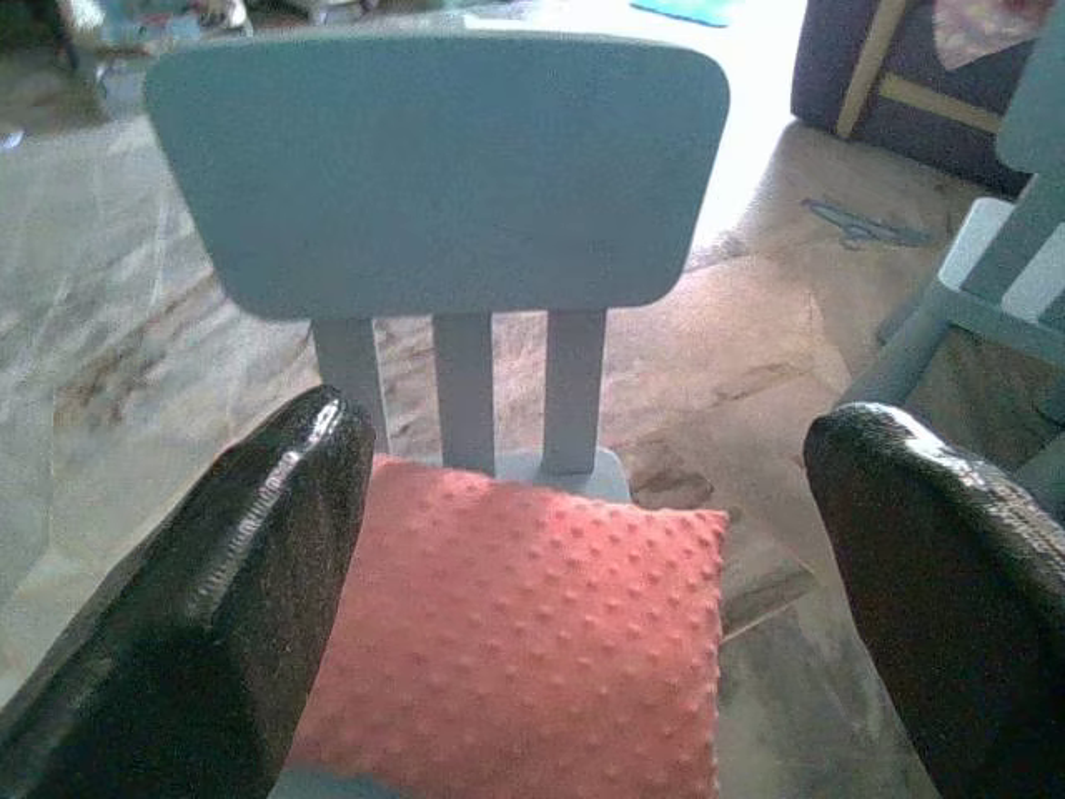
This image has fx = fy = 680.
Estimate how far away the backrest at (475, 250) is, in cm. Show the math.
Physical size ≈ 33.9 cm
Opposite edges: (207, 244), (684, 255)
Size in pixels = sqrt((684 - 207)^2 + (255 - 244)^2) = 477 px
Distance = focal length * physical size / size in pixels = 680 * 33.9 / 477 = 48.3 cm
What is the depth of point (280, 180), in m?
0.436
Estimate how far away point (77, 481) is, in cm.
93.6
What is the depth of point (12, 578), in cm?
84.8
